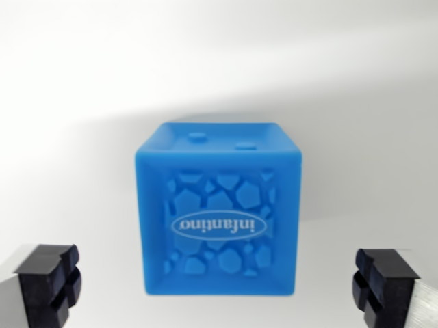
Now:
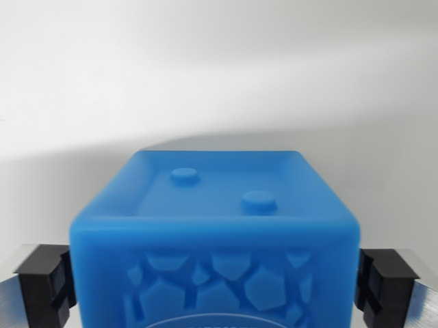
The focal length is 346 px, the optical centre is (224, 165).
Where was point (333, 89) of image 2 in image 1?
[298, 79]
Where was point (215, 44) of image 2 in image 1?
[217, 48]
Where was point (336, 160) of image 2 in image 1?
[301, 130]
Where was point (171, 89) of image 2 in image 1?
[187, 79]
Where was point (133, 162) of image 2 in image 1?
[162, 129]
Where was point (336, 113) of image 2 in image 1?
[300, 96]
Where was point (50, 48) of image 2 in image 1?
[105, 51]
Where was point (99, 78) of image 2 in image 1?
[137, 72]
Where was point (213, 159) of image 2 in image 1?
[215, 128]
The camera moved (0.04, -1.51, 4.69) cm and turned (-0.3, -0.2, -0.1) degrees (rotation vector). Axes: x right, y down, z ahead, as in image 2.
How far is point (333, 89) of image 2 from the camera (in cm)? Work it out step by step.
In image 1: (298, 79)
Lens distortion: small
Corrected for the turn = (298, 79) rotated by (0.3, 0.2, 0.1) degrees = (300, 77)
Disparity in x = 300 - 333 = -33 px
Pixels from centre = 300 - 224 = 76 px
Depth = (focal length * move right - pixels from centre * move ahead) / disparity = (346 * 0.04 - 76 * 4.69) / (-33) = (13.84 - 356.44) / (-33) = -342.6 / (-33) = 10.4 cm
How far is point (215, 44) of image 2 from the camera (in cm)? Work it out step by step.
In image 1: (217, 48)
Lens distortion: small
Corrected for the turn = (217, 48) rotated by (0.3, 0.2, 0.1) degrees = (218, 46)
Disparity in x = 218 - 215 = 3 px, too small to triangulate
Depth: about 10.0 cm
